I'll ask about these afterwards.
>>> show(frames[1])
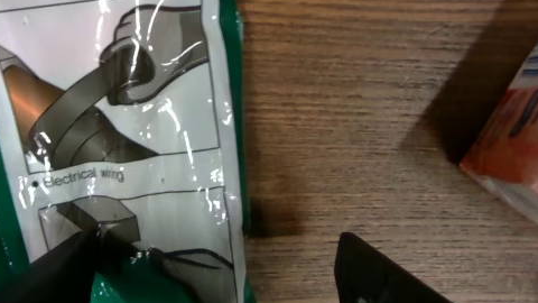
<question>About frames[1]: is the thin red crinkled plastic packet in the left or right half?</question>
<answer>right</answer>
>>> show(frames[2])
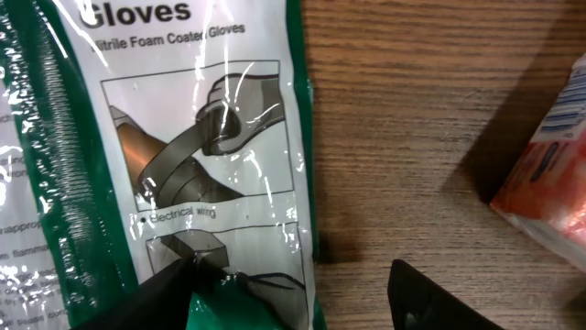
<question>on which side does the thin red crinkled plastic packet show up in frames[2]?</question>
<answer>right</answer>
